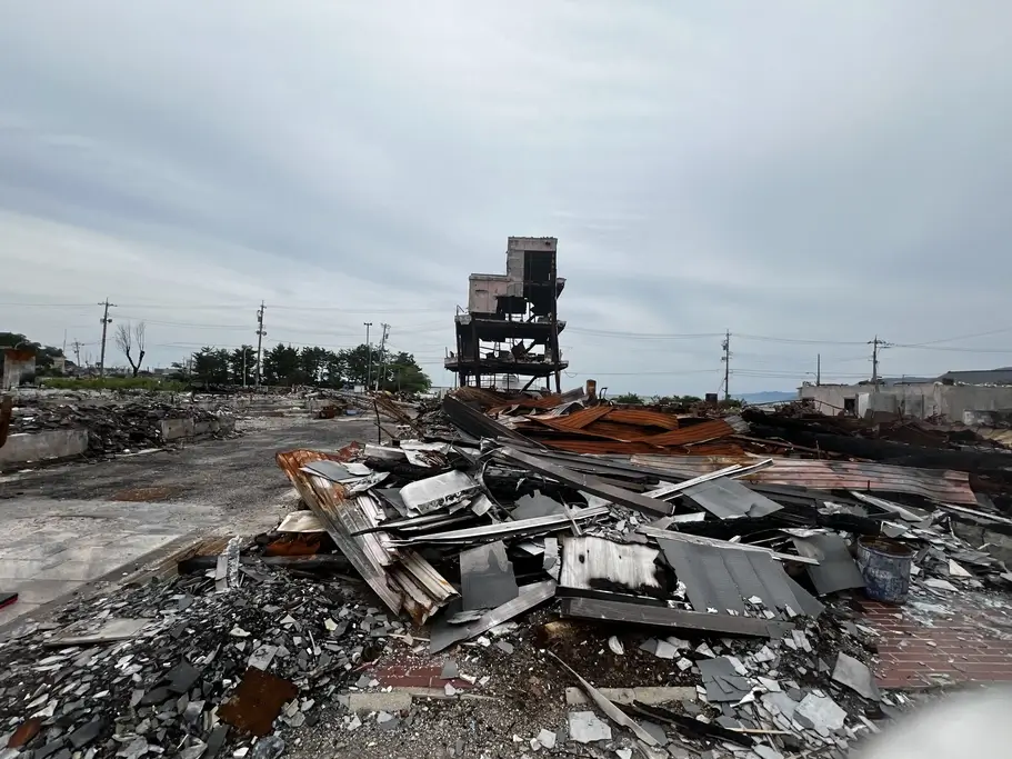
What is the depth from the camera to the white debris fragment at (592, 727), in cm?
232.4
